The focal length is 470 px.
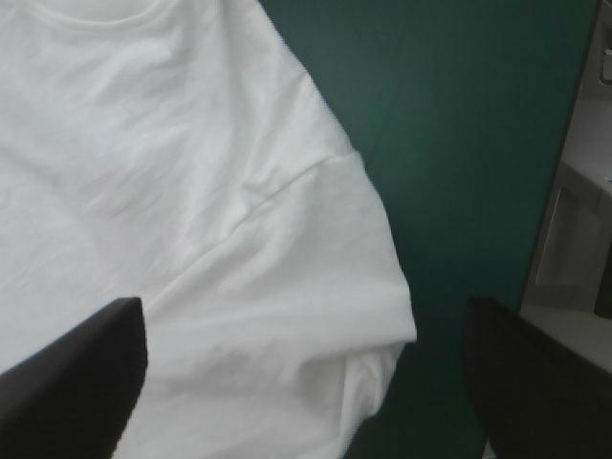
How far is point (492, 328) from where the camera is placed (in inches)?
4.00

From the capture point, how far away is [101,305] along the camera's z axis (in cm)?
24.3

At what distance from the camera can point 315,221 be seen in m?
0.239

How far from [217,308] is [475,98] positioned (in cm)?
16.7

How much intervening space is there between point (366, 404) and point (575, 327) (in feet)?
0.387

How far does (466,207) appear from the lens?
0.785ft

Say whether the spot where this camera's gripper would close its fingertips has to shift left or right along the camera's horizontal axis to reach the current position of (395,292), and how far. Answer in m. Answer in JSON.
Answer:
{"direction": "right", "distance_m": 0.044}

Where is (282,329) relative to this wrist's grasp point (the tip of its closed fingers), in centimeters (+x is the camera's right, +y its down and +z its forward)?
(-1.1, 3.0, 11.4)

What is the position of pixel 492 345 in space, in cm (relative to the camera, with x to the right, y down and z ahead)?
(4.1, 3.0, 10.2)

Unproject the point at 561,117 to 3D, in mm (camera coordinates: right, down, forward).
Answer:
(128, -44, 236)

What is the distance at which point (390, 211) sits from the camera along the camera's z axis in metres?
0.240

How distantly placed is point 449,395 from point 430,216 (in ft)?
0.304

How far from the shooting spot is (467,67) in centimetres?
23.6

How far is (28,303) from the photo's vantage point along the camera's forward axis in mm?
244

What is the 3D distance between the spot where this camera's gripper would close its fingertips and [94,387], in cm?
5.0

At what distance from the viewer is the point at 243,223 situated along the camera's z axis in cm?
24.0

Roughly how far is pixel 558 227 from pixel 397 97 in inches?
4.30

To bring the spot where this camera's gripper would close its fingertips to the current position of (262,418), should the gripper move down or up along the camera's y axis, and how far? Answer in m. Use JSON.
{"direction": "down", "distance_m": 0.076}

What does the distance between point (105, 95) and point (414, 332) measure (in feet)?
0.626

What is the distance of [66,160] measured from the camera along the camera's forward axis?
240 mm

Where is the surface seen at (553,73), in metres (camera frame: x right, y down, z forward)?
(0.123, -0.065, 0.235)
